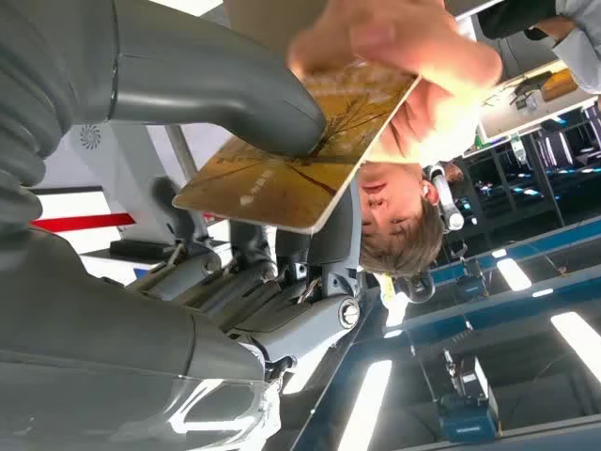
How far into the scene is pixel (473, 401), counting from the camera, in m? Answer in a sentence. Measured from the camera, pixel (473, 401) is 1.859 m away.
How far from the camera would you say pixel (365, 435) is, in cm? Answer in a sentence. The camera is separated from pixel (365, 435) by 235.2 cm.
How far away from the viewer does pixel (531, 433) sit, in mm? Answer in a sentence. In this image, the depth of pixel (531, 433) is roughly 1858 mm.
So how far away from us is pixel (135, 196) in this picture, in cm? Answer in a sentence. The distance between the lens and pixel (135, 196) is 139.3 cm.
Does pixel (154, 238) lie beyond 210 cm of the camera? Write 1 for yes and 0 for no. 0
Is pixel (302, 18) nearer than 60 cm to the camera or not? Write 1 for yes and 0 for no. 1
